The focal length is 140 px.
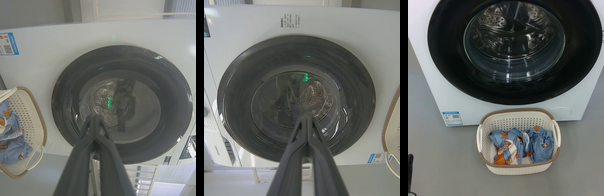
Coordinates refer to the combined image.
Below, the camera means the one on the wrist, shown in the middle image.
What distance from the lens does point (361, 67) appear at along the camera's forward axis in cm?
35.3

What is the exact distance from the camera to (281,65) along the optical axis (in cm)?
36.0

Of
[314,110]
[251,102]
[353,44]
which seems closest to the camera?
[353,44]

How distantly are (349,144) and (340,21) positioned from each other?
1.275ft

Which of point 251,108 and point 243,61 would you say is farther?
point 251,108

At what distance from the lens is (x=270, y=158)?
0.538m

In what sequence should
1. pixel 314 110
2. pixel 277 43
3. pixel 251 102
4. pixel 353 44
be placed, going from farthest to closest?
pixel 314 110, pixel 251 102, pixel 353 44, pixel 277 43

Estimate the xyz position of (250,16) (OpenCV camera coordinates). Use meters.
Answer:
(-0.117, -0.186, 0.324)

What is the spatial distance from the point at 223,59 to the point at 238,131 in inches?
8.63

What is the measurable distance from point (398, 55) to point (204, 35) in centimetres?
49.7

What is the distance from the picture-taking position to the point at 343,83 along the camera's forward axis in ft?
1.256

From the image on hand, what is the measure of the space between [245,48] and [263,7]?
0.336 feet

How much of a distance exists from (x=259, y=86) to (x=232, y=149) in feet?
0.980

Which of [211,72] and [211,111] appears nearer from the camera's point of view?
[211,72]

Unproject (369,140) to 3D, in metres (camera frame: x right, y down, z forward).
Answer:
(0.254, 0.159, 0.546)

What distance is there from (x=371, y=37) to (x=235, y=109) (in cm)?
41.2

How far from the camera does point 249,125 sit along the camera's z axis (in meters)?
0.471

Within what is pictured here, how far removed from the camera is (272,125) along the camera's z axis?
52.5 centimetres

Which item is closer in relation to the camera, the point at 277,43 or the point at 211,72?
the point at 277,43

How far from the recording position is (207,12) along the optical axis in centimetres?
31.5

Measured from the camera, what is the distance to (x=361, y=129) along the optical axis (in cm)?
46.8

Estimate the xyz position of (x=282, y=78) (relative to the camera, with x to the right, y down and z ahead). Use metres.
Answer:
(-0.057, -0.058, 0.435)

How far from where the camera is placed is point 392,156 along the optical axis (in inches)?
19.72
